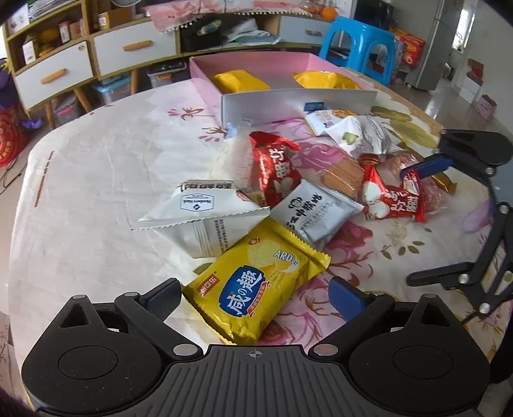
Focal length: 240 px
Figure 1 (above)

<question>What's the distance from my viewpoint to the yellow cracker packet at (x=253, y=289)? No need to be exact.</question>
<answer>About 14 centimetres from the camera.</answer>
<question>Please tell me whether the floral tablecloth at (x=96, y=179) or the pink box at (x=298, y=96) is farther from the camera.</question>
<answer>The farther one is the pink box.</answer>
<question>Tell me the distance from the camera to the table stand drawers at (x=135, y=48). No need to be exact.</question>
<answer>About 72 centimetres from the camera.</answer>
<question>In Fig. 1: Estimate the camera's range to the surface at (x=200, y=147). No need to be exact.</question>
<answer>25 centimetres, roughly.</answer>
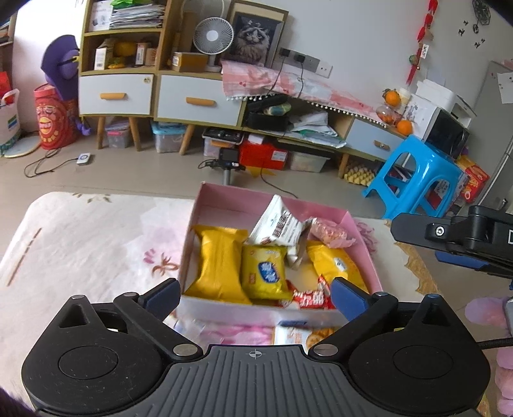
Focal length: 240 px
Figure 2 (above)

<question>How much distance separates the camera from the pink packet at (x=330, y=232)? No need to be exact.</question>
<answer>The pink packet at (x=330, y=232) sits about 33 centimetres away.</answer>
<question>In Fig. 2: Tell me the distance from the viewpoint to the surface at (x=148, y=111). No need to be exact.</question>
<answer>About 88 centimetres.</answer>
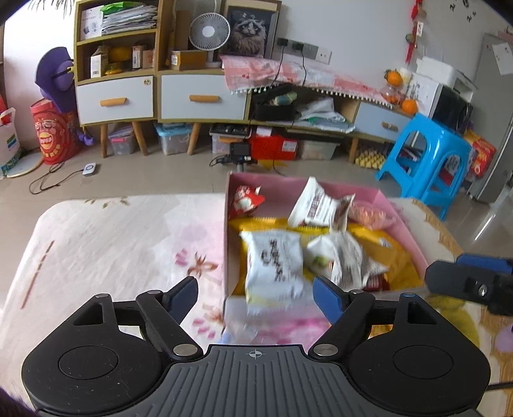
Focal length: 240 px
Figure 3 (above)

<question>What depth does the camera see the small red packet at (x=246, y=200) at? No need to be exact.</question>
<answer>It's roughly 30 centimetres from the lens.</answer>
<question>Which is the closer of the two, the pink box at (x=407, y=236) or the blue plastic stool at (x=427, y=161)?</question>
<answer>I'd say the pink box.</answer>
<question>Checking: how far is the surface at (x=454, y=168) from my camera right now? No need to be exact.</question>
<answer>127 centimetres or so.</answer>
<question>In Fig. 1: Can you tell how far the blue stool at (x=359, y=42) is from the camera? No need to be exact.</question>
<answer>The depth is 85 centimetres.</answer>
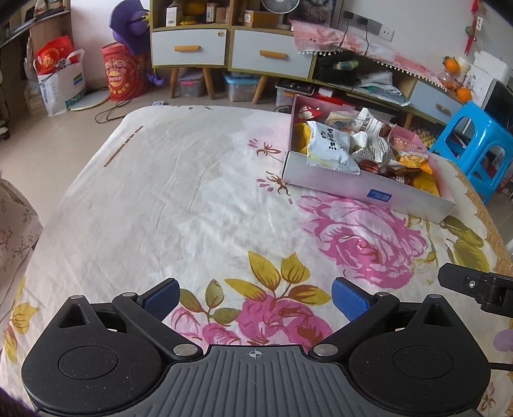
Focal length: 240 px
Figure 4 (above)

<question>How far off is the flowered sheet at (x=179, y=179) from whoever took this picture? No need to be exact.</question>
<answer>28 centimetres, roughly.</answer>
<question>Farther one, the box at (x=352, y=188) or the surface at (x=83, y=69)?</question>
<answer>It's the surface at (x=83, y=69).</answer>
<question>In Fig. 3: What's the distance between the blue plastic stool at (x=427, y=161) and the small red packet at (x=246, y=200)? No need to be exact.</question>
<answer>Somewhere around 101 centimetres.</answer>
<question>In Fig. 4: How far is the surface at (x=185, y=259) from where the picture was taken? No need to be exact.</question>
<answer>It's about 22 centimetres away.</answer>
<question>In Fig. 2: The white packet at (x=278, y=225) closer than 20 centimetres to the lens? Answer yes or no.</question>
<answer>No</answer>
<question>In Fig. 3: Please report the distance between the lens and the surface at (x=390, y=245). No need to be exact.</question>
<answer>Somewhere near 26 centimetres.</answer>
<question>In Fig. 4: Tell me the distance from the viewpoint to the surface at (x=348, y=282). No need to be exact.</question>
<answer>About 12 centimetres from the camera.</answer>
